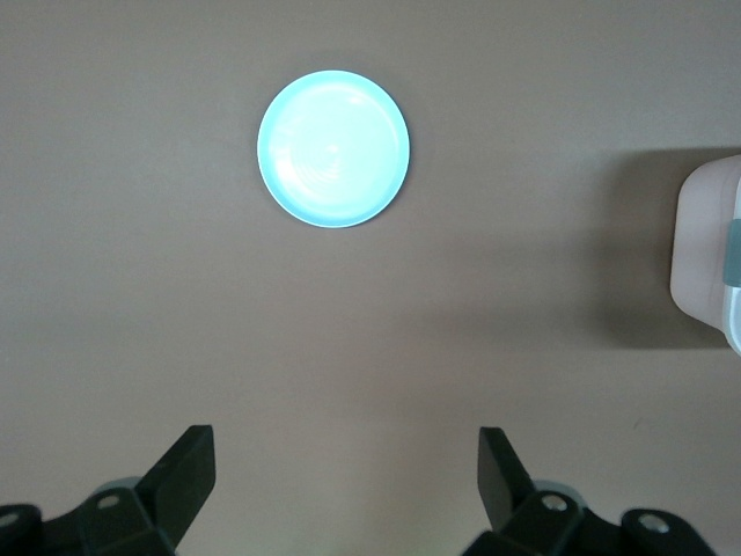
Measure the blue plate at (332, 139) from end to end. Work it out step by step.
True span ≈ 18.5 cm
Edge pixels: (278, 94), (387, 203)
Span in the image = sqrt((387 - 278)^2 + (203 - 94)^2) = 154 px
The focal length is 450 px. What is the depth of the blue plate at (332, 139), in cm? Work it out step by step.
Distance = focal length * true span / span in the image = 450 * 18.5 / 154 = 54.1 cm
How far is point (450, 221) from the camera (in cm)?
57.5
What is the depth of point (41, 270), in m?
0.60
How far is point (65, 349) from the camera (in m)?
0.62
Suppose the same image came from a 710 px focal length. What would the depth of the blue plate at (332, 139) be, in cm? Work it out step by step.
Distance = focal length * true span / span in the image = 710 * 18.5 / 154 = 85.3 cm
